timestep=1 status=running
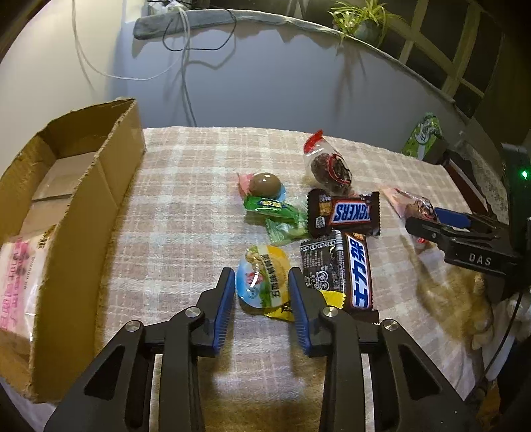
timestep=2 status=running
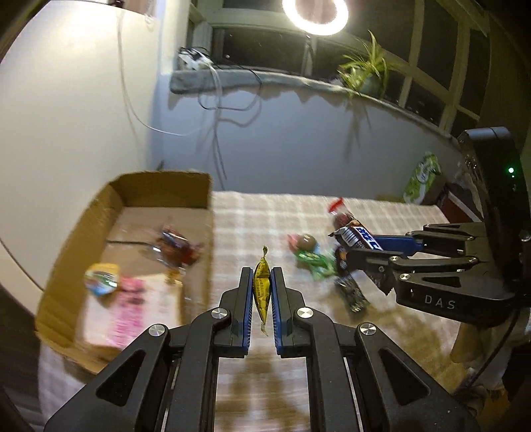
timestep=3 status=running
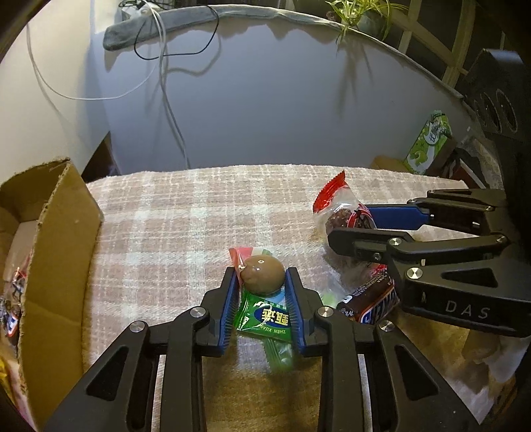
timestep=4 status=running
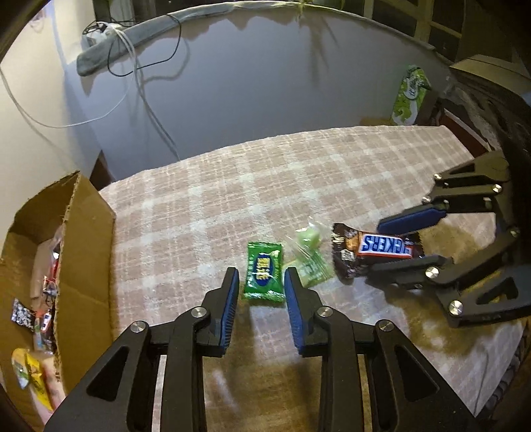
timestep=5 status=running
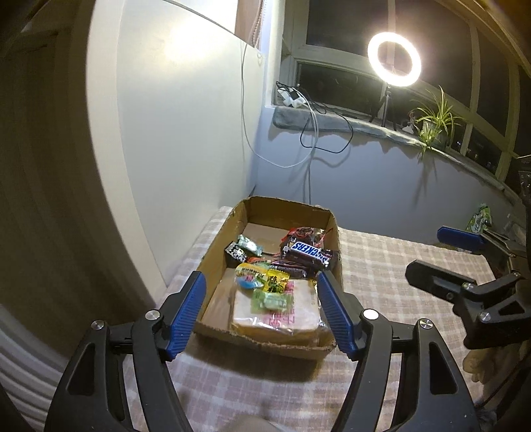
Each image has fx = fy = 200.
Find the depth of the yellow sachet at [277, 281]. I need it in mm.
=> 230
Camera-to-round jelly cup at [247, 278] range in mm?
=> 227
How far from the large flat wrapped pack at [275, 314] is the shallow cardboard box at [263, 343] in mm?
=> 47
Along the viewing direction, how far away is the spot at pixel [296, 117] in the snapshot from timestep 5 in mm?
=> 670
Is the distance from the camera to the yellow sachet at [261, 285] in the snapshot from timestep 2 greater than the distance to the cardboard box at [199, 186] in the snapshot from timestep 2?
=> Nope
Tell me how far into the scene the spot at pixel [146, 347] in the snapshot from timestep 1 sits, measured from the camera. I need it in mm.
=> 61
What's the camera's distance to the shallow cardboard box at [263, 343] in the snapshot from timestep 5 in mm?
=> 155
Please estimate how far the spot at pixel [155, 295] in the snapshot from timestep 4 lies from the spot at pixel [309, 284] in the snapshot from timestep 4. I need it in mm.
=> 117
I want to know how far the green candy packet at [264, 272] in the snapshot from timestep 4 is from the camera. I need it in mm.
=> 130
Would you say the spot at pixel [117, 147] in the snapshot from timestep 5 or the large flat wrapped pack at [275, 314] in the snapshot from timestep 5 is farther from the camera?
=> large flat wrapped pack at [275, 314] in the snapshot from timestep 5
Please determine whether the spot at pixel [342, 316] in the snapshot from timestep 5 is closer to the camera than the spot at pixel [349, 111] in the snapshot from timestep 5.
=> Yep
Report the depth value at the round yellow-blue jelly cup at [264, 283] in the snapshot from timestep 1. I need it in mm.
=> 116
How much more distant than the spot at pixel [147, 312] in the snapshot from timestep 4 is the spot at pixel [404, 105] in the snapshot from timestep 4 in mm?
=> 432
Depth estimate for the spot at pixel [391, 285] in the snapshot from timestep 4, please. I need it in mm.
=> 135
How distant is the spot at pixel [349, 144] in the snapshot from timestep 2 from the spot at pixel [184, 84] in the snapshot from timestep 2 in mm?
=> 628
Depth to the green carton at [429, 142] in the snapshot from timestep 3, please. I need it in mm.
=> 535
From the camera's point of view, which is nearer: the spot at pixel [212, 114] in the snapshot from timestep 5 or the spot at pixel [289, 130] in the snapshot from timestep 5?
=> spot at pixel [212, 114] in the snapshot from timestep 5
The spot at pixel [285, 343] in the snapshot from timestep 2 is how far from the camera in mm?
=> 67
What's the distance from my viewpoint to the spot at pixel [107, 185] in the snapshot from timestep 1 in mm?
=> 121
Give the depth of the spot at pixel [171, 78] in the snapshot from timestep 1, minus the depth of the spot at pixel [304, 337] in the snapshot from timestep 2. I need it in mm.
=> 408
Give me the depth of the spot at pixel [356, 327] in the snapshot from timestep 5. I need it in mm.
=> 66
